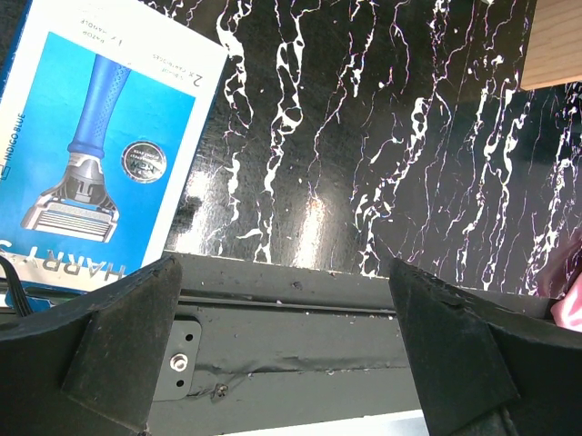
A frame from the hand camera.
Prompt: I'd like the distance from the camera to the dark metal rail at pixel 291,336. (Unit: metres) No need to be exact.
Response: 0.35 m

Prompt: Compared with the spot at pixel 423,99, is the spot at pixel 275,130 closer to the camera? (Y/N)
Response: Y

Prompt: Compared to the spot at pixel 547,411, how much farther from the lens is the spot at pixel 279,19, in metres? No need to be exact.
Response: 0.24 m

